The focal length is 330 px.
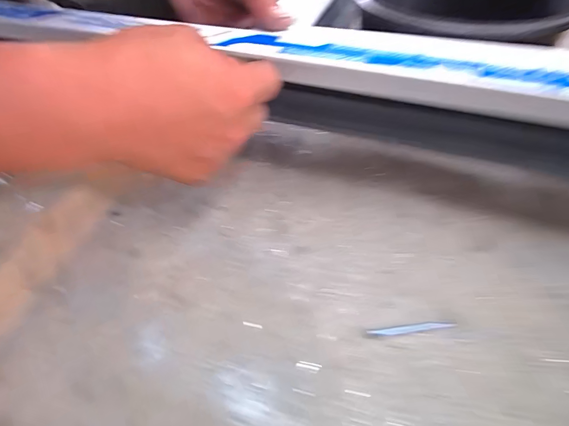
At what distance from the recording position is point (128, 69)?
16.1 cm

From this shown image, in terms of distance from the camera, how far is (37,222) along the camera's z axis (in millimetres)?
223

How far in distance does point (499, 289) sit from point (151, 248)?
249 mm

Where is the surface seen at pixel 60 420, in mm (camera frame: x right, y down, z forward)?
(-127, 118, 184)

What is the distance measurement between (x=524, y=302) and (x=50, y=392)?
0.974 feet

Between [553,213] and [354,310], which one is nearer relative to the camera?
[354,310]

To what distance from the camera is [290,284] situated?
0.24 m

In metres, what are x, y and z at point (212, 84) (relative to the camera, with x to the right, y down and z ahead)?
(-0.039, -0.069, 0.177)

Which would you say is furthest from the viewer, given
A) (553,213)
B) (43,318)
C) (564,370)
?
(553,213)

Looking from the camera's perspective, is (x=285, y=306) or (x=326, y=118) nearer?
(x=285, y=306)

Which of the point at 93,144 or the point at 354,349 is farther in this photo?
the point at 354,349

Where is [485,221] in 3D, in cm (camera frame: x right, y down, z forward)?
(15.2, 0.6, 26.1)

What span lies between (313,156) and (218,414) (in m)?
0.23

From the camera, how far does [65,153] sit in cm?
16.4

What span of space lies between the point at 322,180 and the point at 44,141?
21.1cm

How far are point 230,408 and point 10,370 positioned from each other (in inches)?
5.49

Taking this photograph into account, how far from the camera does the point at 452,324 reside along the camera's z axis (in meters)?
0.21

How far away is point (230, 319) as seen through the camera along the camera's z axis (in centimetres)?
22.1

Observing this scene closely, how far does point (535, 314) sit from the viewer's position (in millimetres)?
215

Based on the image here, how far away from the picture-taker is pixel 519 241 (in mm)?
248

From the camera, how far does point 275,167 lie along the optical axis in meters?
0.32

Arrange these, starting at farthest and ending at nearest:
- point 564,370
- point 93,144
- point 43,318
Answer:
1. point 43,318
2. point 564,370
3. point 93,144

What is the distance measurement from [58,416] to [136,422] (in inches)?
1.87
